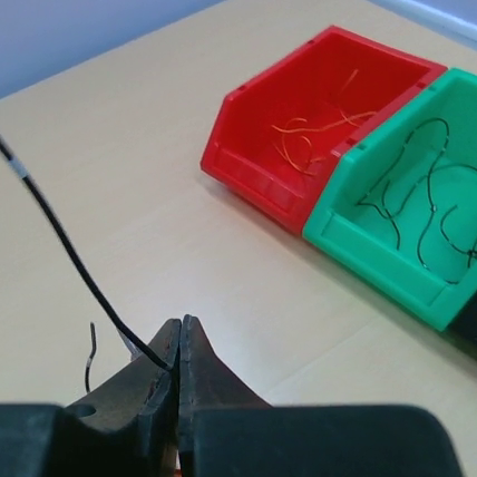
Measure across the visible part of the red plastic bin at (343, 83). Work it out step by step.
Actual span ≈ 18.6 cm
Opposite edges: (238, 193), (373, 41)
Span in the image = √((373 − 238)² + (193 − 41)²) = 203 px
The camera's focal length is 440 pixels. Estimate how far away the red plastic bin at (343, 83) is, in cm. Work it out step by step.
Depth = focal length × actual span / span in the image = 440 × 18.6 / 203 = 40.3 cm
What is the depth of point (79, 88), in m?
0.557
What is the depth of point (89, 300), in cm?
36.5
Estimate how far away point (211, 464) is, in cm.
3.1
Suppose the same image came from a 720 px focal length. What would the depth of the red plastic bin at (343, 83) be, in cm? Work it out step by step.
Depth = focal length × actual span / span in the image = 720 × 18.6 / 203 = 66.0 cm
